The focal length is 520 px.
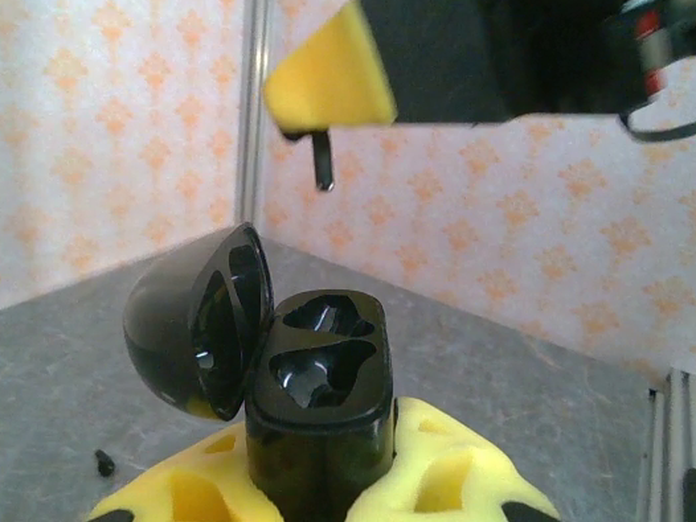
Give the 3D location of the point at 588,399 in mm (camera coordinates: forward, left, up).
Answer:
(629, -280, -162)

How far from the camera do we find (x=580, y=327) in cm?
76.7

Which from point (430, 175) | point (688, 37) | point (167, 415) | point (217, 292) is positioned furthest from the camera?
point (430, 175)

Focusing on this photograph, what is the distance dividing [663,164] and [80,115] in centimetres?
74.6

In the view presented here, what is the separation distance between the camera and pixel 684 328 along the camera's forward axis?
2.301ft

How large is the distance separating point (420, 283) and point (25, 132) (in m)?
0.611

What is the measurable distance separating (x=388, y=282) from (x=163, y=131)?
16.83 inches

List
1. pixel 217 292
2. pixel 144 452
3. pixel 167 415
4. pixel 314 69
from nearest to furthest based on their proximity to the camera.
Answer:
pixel 217 292 → pixel 314 69 → pixel 144 452 → pixel 167 415

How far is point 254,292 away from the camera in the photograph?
0.297 feet

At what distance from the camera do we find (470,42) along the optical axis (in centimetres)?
14.3

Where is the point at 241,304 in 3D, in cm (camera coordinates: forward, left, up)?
(8.3, 1.7, -0.7)

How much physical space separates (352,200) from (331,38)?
0.756m

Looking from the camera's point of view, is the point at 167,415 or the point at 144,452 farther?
the point at 167,415

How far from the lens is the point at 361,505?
0.061 meters

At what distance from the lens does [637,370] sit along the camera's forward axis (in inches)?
29.36

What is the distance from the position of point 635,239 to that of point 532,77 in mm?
633

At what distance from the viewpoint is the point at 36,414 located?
475 mm

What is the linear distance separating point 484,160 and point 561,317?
0.254 metres

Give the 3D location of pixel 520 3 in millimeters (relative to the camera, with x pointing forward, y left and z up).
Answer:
(149, -49, 73)

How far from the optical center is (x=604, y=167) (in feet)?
2.275

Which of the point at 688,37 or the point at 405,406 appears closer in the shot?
the point at 405,406

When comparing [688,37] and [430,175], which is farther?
[430,175]

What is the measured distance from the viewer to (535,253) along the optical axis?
76.8 centimetres
